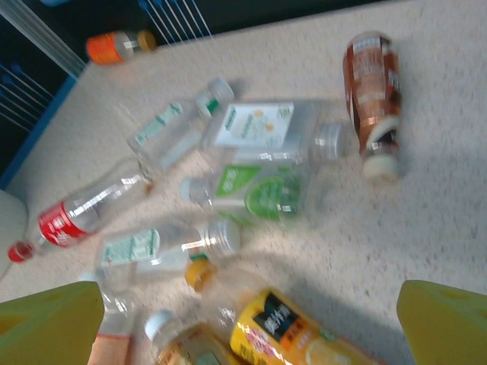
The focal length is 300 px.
Suppose you trimmed away the left half of the picture. Would most of the brown bottle at (370, 62) remain?
Yes

If a loop walks image rows from top to bottom, which of the brown bottle at (370, 62) or the orange juice bottle at (253, 317) does it hit last?
The orange juice bottle

If the gripper and the brown bottle at (370, 62) were listed in the camera's left-to-right order, would the brown bottle at (370, 62) come last?
Yes

After a quarter turn clockwise of the image, which of the brown bottle at (370, 62) or the orange juice bottle at (253, 317) lies closer to the right edge?
The brown bottle

